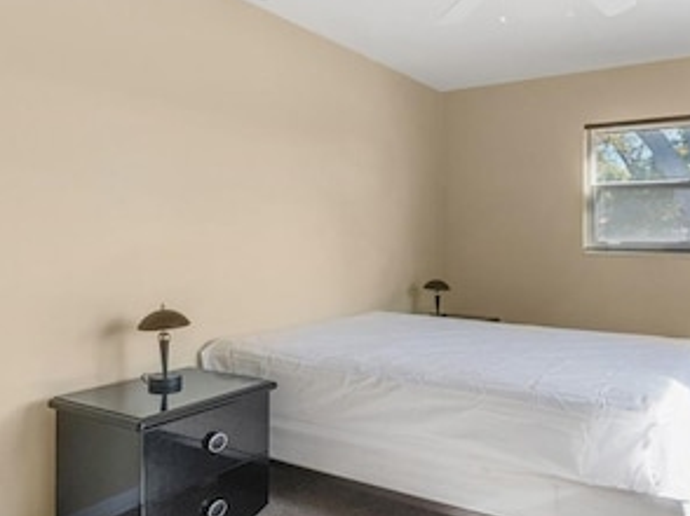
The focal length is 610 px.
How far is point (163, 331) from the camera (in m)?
2.45
